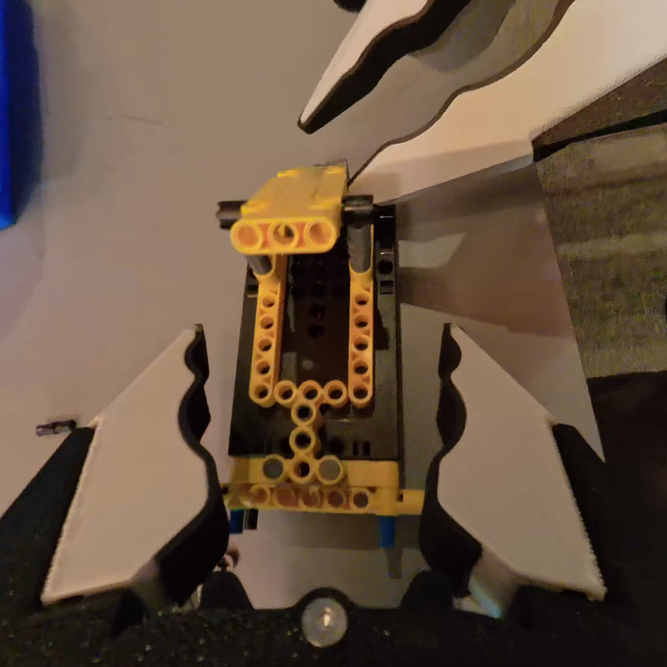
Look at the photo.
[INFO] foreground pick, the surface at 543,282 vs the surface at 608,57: the surface at 608,57
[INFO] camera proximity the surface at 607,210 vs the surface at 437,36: the surface at 437,36
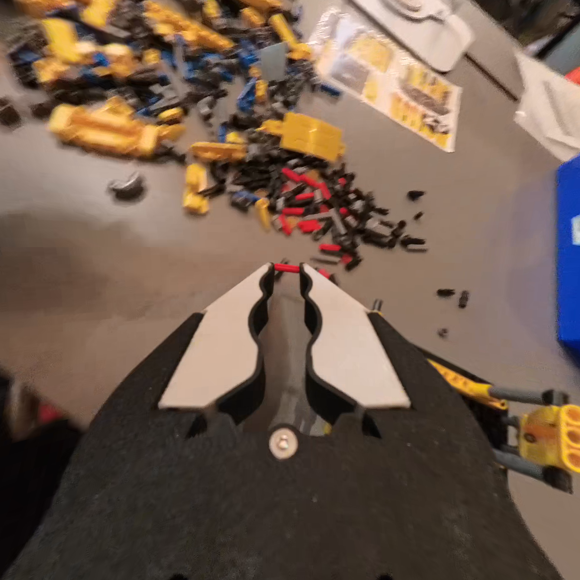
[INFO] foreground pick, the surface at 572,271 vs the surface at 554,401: the surface at 554,401
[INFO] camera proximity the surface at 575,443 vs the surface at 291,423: the surface at 575,443
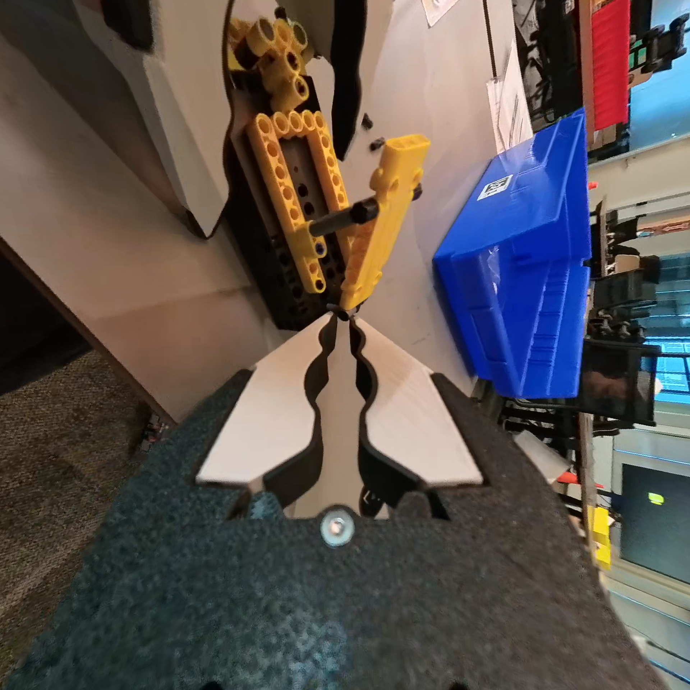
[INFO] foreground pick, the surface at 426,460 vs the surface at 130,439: the surface at 426,460
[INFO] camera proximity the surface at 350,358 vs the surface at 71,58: the surface at 71,58
